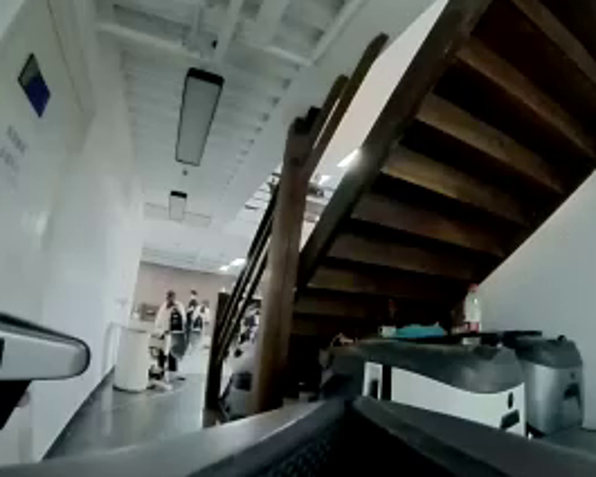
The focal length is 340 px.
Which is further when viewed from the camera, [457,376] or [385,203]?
[385,203]

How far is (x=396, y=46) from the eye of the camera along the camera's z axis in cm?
139.6

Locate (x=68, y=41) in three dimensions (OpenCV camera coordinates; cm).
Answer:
(-105.3, -86.1, 128.2)

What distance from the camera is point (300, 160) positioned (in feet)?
6.69

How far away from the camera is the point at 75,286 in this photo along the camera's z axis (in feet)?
7.49

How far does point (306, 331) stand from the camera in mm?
2157

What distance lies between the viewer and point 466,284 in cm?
213.6

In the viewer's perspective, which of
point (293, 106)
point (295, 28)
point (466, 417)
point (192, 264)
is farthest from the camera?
point (192, 264)

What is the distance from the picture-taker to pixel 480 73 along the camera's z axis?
1.09m

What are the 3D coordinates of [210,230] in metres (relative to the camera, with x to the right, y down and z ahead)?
(-1.306, -0.116, 5.048)

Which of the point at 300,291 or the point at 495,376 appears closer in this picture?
the point at 495,376

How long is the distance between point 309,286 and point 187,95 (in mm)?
1305

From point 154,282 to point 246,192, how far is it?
7.137ft

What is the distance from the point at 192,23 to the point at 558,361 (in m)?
2.29

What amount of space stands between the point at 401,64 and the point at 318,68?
1.494 ft

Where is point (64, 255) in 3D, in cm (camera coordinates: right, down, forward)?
(-146.7, 10.5, 196.7)

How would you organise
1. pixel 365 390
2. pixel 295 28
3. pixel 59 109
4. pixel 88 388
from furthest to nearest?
1. pixel 88 388
2. pixel 295 28
3. pixel 59 109
4. pixel 365 390

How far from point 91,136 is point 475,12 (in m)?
2.20

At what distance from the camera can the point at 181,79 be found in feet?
7.42

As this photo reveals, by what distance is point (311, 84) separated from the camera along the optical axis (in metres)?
1.78

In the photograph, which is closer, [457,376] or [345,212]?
[457,376]

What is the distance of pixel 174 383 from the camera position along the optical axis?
13.794 feet

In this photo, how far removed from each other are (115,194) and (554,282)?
356.3cm
